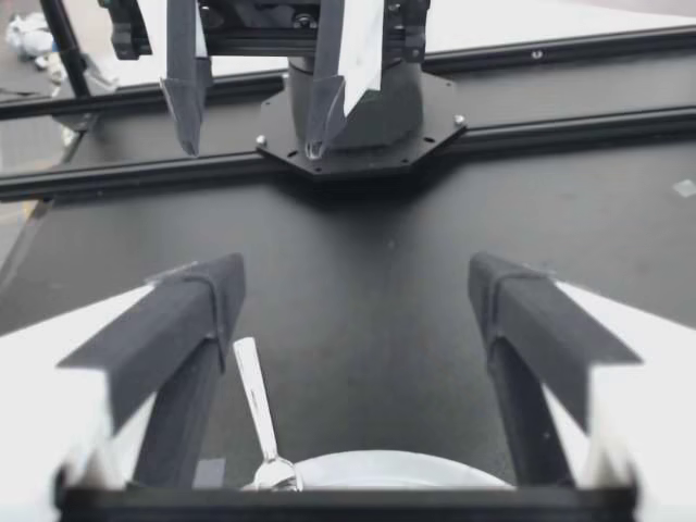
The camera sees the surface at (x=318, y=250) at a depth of 576 mm.
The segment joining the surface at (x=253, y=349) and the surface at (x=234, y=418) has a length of 59 mm.
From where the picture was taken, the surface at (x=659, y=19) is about 829 mm away.
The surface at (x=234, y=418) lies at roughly 450 mm from the camera.
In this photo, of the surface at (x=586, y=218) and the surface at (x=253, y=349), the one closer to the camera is the surface at (x=253, y=349).
